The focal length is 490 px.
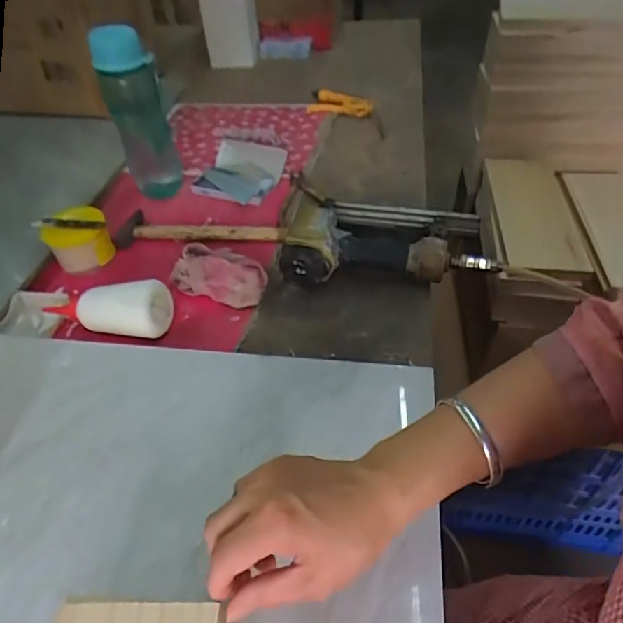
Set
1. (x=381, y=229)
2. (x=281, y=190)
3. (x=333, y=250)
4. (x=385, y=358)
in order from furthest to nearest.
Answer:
(x=281, y=190)
(x=381, y=229)
(x=333, y=250)
(x=385, y=358)

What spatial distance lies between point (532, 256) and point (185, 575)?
801mm

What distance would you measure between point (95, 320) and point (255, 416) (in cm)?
22.8

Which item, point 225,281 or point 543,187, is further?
point 543,187

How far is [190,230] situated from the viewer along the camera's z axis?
27.20 inches

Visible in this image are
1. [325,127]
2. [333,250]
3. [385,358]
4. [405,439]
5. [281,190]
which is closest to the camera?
[405,439]

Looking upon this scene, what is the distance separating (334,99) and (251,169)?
290 mm

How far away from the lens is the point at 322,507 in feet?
0.94

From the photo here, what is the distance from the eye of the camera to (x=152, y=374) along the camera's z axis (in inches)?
19.78

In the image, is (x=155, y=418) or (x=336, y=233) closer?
(x=155, y=418)

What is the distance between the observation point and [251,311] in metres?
0.58

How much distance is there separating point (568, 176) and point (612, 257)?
0.546 feet

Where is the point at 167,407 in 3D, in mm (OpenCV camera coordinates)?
(-139, 92, 472)

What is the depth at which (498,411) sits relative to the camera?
325mm

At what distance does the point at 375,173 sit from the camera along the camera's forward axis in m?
0.79

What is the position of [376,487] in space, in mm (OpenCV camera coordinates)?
(40, 108, 301)

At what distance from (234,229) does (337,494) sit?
46.7cm

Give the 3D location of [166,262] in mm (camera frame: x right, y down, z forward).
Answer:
(-204, -70, 689)

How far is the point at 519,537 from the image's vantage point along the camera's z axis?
3.247 feet

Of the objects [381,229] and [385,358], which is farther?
[381,229]

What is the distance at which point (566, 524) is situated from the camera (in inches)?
37.96

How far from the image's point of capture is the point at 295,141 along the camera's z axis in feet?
2.94
